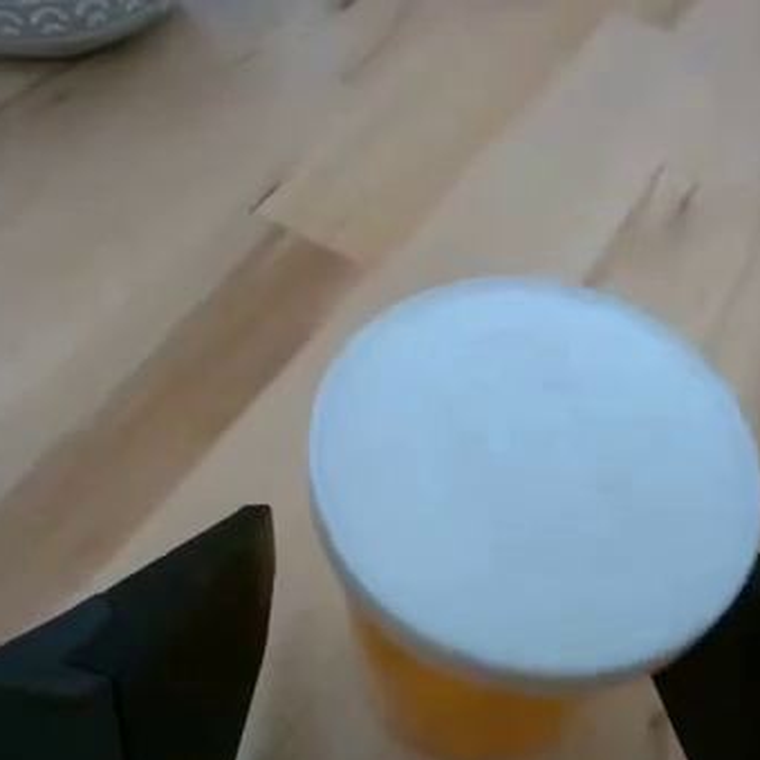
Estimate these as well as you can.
Prompt: Where does the white cap sit relative to the end effector, in its frame, along all three axes?
[a] 1 centimetre right, 2 centimetres down and 3 centimetres back
[b] 1 centimetre right, 2 centimetres up and 3 centimetres back
Response: [b]

